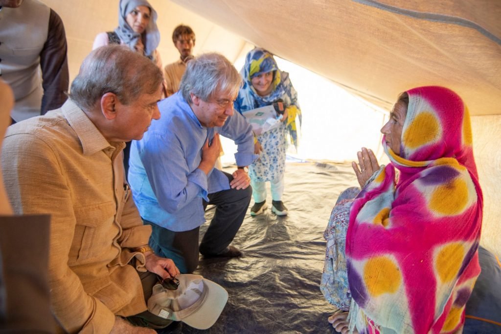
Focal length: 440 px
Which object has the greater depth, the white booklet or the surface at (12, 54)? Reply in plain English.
Between the surface at (12, 54) and the white booklet, the one that lies farther from the camera is the white booklet.
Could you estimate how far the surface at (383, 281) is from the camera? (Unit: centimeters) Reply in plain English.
The estimated depth of the surface at (383, 281) from the camera is 161 cm.
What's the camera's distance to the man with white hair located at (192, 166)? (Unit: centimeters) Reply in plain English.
The depth of the man with white hair located at (192, 166) is 219 cm.
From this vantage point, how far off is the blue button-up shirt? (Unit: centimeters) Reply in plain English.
From the viewpoint of this photo, the blue button-up shirt is 206 cm away.
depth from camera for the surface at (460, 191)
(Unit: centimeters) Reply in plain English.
From where the picture was taken, the surface at (460, 191) is about 156 cm away.
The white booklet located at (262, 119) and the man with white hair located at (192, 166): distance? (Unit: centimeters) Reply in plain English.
The white booklet located at (262, 119) and the man with white hair located at (192, 166) sit about 96 cm from each other.
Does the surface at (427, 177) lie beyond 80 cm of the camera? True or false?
true
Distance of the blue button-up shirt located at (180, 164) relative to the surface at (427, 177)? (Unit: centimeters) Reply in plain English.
The 3D distance between the surface at (427, 177) and the blue button-up shirt located at (180, 164) comes to 108 cm.
